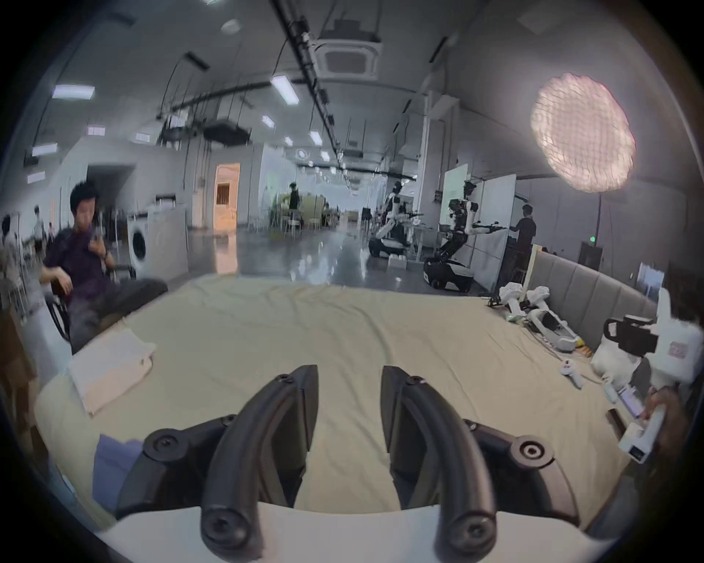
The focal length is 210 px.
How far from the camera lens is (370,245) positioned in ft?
13.313

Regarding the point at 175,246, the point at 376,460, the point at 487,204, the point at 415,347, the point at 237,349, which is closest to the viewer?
the point at 376,460

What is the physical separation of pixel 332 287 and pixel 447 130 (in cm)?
651.5

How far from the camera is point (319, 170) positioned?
6.530m

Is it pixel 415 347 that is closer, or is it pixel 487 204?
pixel 415 347

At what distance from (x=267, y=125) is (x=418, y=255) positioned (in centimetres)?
648.3

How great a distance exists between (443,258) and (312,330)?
2.522 metres

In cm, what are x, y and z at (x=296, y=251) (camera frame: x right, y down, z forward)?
(-110.2, -61.5, 400.3)

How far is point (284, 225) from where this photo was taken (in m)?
5.841

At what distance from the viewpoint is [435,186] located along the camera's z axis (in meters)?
5.248

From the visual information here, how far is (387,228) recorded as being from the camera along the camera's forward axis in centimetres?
395.9

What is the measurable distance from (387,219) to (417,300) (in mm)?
3331

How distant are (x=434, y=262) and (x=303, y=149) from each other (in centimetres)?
658.3

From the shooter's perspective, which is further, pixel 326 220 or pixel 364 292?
pixel 326 220

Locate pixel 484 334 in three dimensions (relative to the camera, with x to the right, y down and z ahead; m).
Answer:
(0.510, 0.203, 0.682)

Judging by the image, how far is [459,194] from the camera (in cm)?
333.5

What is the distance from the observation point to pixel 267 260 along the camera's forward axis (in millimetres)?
3206

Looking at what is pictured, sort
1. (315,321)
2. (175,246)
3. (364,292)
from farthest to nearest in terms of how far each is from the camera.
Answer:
(175,246), (364,292), (315,321)

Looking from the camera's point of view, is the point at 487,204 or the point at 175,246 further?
the point at 487,204

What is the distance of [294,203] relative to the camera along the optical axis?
609.2 centimetres

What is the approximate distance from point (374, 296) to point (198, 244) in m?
4.757

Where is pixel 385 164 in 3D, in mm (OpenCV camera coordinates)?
(1213, -4302, 6775)

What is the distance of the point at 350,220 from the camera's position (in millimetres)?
6642
